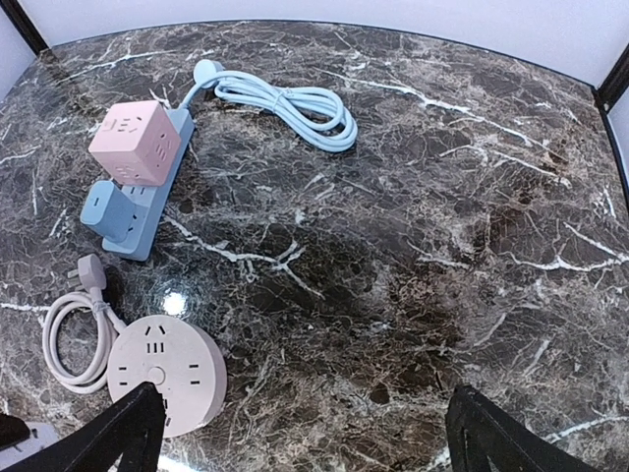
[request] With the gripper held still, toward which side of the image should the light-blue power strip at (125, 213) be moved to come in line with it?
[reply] right
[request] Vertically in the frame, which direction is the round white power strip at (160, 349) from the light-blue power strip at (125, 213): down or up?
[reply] down
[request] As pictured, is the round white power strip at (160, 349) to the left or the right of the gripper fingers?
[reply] left
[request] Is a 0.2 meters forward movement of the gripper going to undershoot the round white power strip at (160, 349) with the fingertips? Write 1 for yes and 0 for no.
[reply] 0
